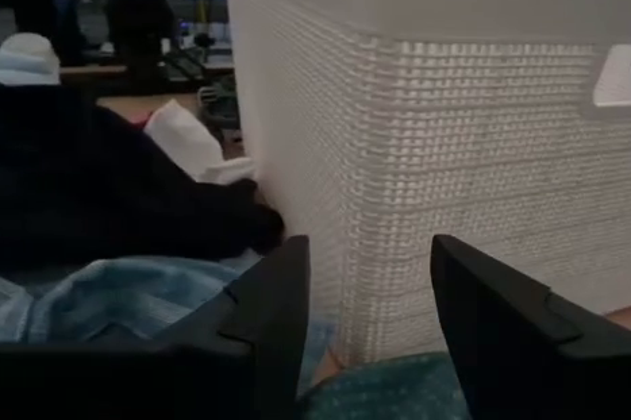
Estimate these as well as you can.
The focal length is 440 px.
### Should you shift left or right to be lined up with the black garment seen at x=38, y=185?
left

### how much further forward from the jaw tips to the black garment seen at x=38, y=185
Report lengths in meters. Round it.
0.11

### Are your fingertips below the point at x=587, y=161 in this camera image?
yes

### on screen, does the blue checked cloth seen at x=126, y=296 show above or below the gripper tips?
below

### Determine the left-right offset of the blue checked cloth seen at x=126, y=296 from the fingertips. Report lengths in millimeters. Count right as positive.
-92

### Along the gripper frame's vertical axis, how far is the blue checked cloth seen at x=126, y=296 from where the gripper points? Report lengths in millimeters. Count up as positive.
-49

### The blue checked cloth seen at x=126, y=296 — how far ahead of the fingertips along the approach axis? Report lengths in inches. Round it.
2

